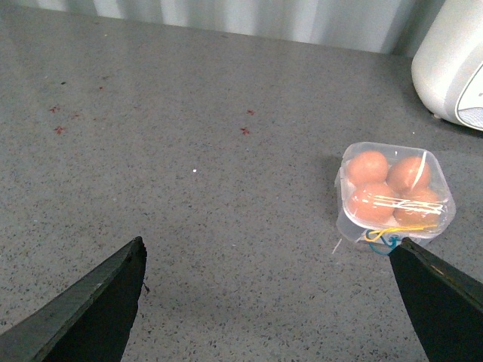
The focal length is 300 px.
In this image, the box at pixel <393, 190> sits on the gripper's right.
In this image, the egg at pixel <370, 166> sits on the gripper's right.
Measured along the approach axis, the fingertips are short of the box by seventeen centimetres.
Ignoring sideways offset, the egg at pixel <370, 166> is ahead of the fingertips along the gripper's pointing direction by twenty centimetres.
